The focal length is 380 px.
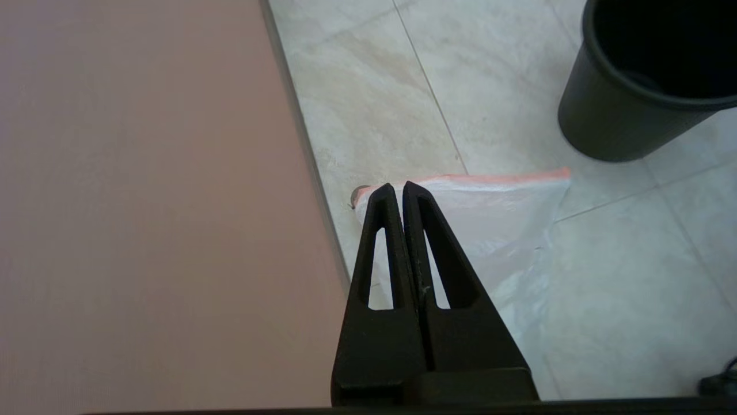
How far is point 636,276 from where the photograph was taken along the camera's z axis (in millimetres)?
659

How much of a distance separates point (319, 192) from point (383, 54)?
15.20 inches

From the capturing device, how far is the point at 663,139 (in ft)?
1.896

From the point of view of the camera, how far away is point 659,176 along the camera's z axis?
0.687 m

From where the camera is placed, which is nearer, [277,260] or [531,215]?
[277,260]

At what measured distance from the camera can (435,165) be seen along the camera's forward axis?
0.806 meters

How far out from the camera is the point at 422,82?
86.9 cm

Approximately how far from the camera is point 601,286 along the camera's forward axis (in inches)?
26.35

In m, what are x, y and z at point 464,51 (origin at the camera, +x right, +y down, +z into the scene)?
(0.227, -0.371, 0.864)

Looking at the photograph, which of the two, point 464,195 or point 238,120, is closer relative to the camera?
point 238,120

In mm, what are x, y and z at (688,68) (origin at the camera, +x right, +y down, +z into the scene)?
(543, -241, 630)

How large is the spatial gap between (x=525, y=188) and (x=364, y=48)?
20.76 inches

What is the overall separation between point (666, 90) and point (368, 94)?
23.24 inches

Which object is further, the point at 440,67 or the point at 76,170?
the point at 440,67

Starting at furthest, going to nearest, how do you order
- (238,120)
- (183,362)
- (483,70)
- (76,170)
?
(483,70)
(238,120)
(183,362)
(76,170)

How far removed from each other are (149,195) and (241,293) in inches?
5.04

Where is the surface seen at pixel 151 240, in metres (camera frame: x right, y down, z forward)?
(-0.159, 0.021, 0.280)

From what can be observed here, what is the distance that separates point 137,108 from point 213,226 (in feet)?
0.397

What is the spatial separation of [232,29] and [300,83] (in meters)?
0.289

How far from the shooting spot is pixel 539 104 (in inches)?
31.03

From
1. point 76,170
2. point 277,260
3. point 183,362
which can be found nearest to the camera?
point 76,170

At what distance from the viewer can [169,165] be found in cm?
33.6

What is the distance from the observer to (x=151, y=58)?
37.4cm
